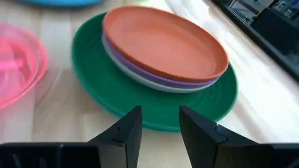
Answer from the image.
Operator: Please give the three-axis offset from the jaws to the purple plate seen at 140,70. A rough figure will do.
Robot: 2 centimeters to the left, then 1 centimeter up, then 8 centimeters forward
